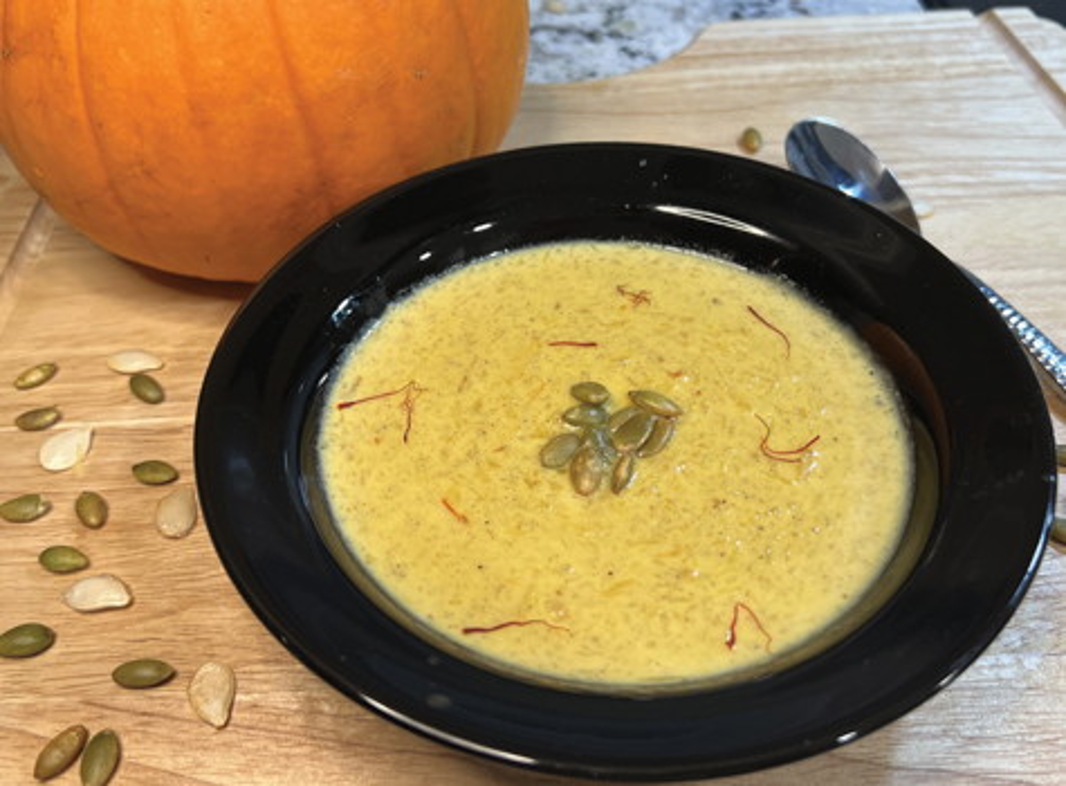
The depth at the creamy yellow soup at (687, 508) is 378 millimeters.
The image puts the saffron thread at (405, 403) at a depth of 409 millimeters.
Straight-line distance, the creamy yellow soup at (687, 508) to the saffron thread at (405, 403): 82 millimeters.
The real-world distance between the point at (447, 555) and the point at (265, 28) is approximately 151 millimeters.
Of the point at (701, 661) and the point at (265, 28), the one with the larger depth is the point at (265, 28).
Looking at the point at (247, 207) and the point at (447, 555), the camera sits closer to the point at (447, 555).
